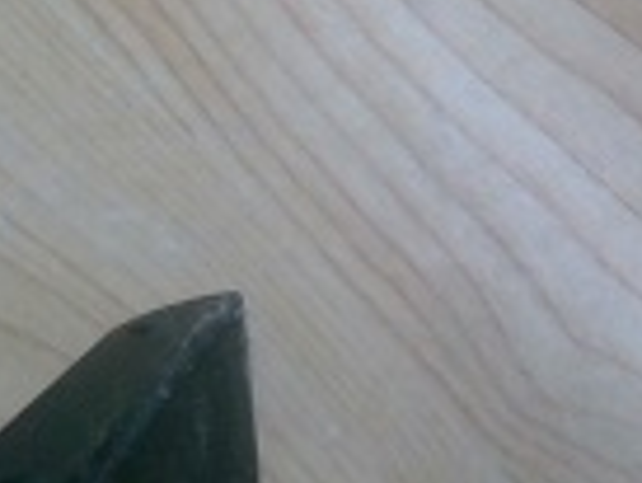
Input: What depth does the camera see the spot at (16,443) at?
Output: Measured from the camera, the spot at (16,443) is 7.6 centimeters away.
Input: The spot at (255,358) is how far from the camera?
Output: The camera depth at the spot at (255,358) is 14.1 centimeters.
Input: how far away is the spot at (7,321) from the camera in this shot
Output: The spot at (7,321) sits 15.3 centimeters from the camera.
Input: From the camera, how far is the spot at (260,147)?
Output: From where the picture was taken, the spot at (260,147) is about 15.4 centimeters away.
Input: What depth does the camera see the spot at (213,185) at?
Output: The spot at (213,185) lies at roughly 15.3 centimeters from the camera.
